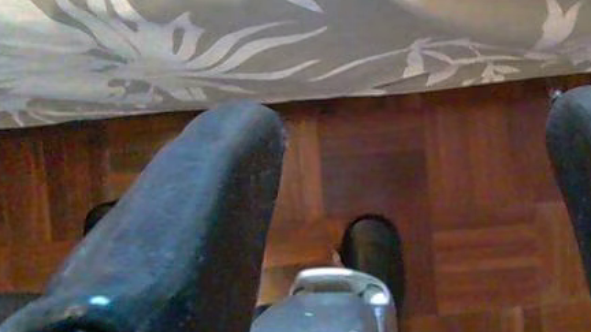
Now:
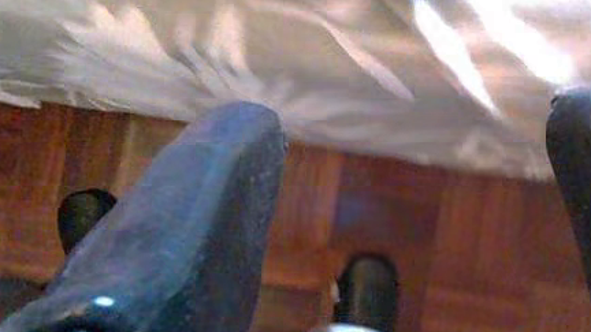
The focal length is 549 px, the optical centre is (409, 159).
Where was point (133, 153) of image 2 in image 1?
[113, 174]
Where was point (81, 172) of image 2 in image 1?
[66, 204]
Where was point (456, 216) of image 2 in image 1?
[443, 156]
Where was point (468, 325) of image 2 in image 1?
[482, 262]
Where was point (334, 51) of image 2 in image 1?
out of view
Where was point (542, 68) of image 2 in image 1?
out of view
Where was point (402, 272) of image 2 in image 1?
[403, 224]
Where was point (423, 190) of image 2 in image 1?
[404, 138]
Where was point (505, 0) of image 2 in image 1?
out of view
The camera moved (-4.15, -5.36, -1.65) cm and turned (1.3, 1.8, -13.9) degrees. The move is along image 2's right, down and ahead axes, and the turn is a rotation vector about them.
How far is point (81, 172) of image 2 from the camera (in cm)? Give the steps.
In image 1: (66, 204)
Lens distortion: small
With the camera's turn undone = (66, 204) rotated by (-1.3, -1.8, 13.9) degrees = (39, 130)
Disparity in x = 39 - 81 = -42 px
Pixels from centre = 39 - 409 = -370 px
Depth = (focal length * move right - pixels from centre * move ahead) / disparity = (549 * (-4.15) - (-370) * (-1.65)) / (-42) = (-2278.35 - 610.5) / (-42) = -2888.85 / (-42) = 68.8 cm
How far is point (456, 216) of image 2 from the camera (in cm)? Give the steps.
In image 1: (443, 156)
Lens distortion: small
With the camera's turn undone = (443, 156) rotated by (-1.3, -1.8, 13.9) degrees = (424, 174)
Disparity in y = 174 - 216 = -42 px
Pixels from centre = 174 - 159 = 15 px
Depth = (focal length * move down - pixels from centre * move ahead) / disparity = (549 * (-5.36) - 15 * (-1.65)) / (-42) = (-2942.64 - (-24.75)) / (-42) = -2917.89 / (-42) = 69.5 cm
